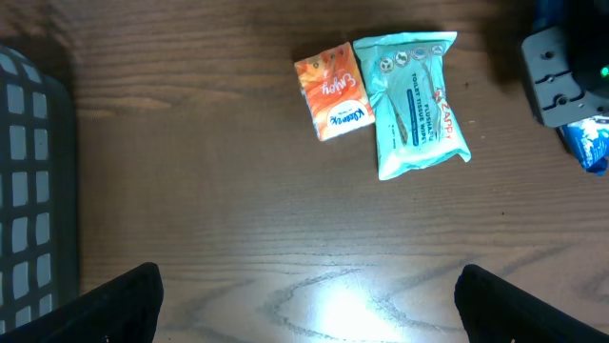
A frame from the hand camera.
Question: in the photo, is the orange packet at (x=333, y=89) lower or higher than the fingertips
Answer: Higher

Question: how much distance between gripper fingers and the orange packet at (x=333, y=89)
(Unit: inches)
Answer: 8.1 in

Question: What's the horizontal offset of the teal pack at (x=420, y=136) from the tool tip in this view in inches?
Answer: Right: 3.7 in

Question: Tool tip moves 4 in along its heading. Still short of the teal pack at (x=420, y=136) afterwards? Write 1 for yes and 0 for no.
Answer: 1

